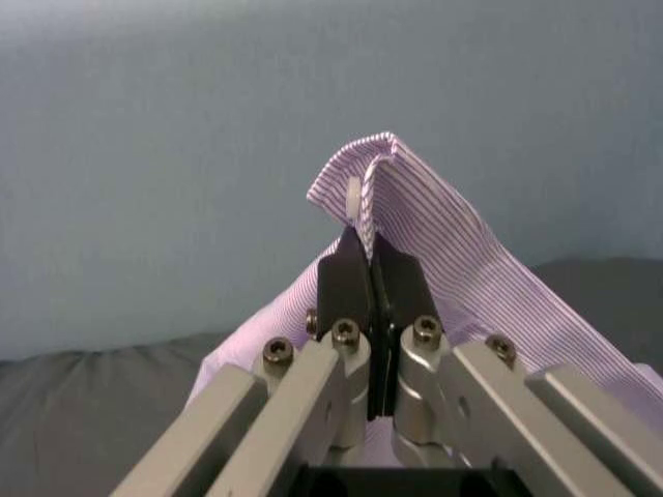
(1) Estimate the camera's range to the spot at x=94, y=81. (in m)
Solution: I'd estimate 0.406 m.
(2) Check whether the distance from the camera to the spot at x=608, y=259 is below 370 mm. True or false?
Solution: False.
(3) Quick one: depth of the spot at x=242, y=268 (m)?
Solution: Estimated at 0.530 m.
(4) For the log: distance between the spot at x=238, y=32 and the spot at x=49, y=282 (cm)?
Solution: Best guess: 41.4 cm.
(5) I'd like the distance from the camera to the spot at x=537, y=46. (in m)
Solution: That's 0.417 m.
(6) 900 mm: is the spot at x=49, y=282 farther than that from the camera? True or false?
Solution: False.
